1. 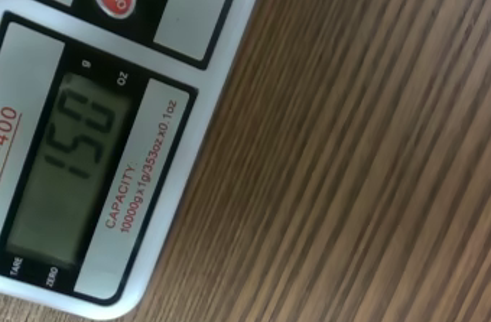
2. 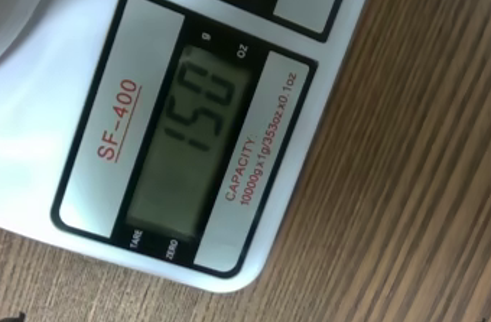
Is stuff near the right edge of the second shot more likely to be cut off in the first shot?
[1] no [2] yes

[1] no

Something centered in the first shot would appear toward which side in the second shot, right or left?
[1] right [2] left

[1] right

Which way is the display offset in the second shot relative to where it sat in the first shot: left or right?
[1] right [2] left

[1] right

